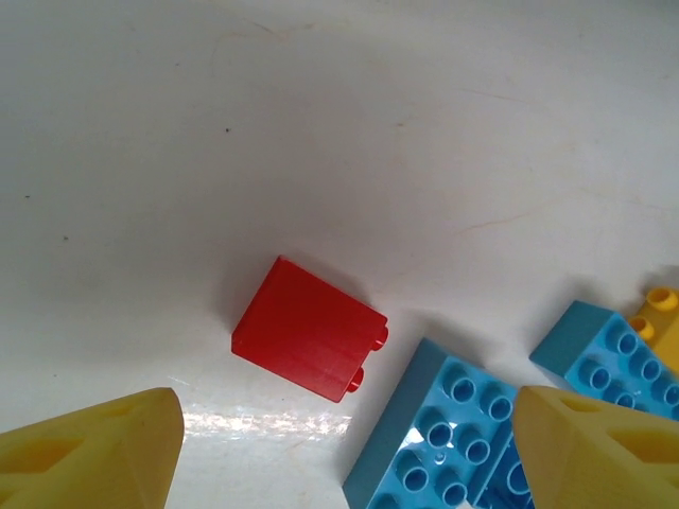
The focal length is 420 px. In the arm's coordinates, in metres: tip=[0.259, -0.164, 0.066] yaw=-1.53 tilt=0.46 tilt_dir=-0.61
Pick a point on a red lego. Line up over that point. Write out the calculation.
Red lego: pixel (302, 329)
Going straight down, the gripper lands at: (314, 359)
Error right in the image ≈ -0.003 m
Error up in the image ≈ 0.010 m
Image right, in the arm's axes = (cos(yaw), sin(yaw)) = (cos(-1.53), sin(-1.53)) = (0.041, -0.999)
Image up, in the arm's axes = (-sin(yaw), cos(yaw)) = (0.999, 0.041)
Move = error right × image right + error up × image up = -0.003 × (0.041, -0.999) + 0.010 × (0.999, 0.041) = (0.010, 0.003) m
New position = tip + move = (0.259, -0.164) + (0.010, 0.003) = (0.269, -0.161) m
Distance to move = √(0.010² + 0.003²) = 0.010 m
Lined up already (within 0.02 m)? 0.010 < 0.02, so yes
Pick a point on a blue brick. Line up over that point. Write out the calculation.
Blue brick: pixel (590, 349)
Going straight down, the gripper lands at: (314, 359)
Error right in the image ≈ 0.100 m
Error up in the image ≈ -0.005 m (measured parallel to the ground, though from here the point appears above the landing spot)
Image right, in the arm's axes = (cos(yaw), sin(yaw)) = (cos(-1.53), sin(-1.53)) = (0.041, -0.999)
Image up, in the arm's axes = (-sin(yaw), cos(yaw)) = (0.999, 0.041)
Move = error right × image right + error up × image up = 0.100 × (0.041, -0.999) + (-0.005) × (0.999, 0.041) = (-0.001, -0.100) m
New position = tip + move = (0.259, -0.164) + (-0.001, -0.100) = (0.258, -0.264) m
Distance to move = √((-0.001)² + (-0.100)²) = 0.100 m
Lined up already (within 0.02 m)? 0.100 ≥ 0.02, so no
